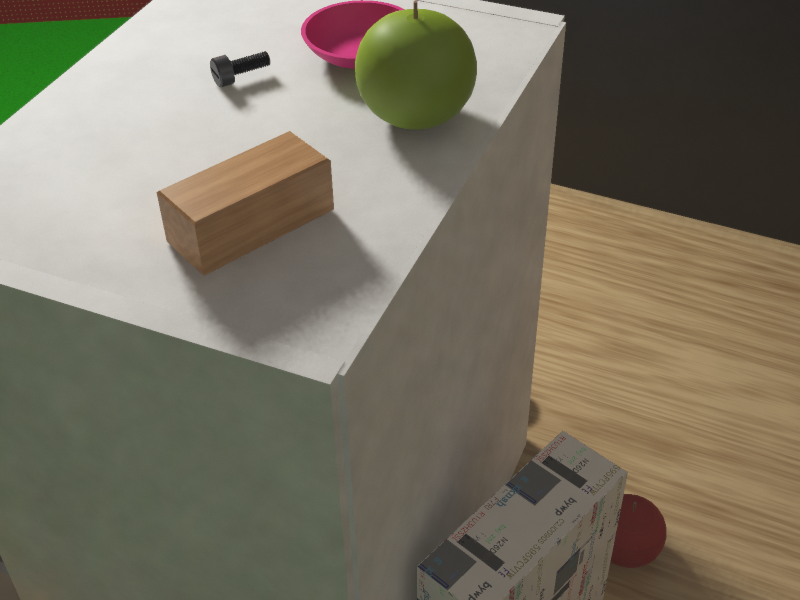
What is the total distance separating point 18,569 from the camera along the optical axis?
800 mm

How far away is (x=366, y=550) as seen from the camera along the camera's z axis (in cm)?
63.2

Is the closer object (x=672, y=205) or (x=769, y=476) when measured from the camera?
(x=769, y=476)

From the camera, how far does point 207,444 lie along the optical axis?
589mm

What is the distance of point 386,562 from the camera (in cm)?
68.2

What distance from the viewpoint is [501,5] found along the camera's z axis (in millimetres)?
781

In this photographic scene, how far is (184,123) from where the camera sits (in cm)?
67.7

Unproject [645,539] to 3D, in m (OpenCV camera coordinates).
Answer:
(0.207, 0.202, 0.927)

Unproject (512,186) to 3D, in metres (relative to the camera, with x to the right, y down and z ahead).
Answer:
(0.076, -0.076, 0.739)

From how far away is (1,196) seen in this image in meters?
0.625

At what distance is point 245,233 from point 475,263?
0.179m

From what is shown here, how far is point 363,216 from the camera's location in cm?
60.6

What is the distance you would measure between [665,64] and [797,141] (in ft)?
0.545

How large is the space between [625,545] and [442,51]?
1.611ft

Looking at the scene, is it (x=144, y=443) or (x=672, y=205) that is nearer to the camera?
(x=144, y=443)

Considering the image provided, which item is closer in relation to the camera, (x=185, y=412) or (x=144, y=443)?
(x=185, y=412)

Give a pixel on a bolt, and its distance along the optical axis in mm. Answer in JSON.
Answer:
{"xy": [236, 67], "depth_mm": 703}

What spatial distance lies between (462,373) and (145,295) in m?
0.255
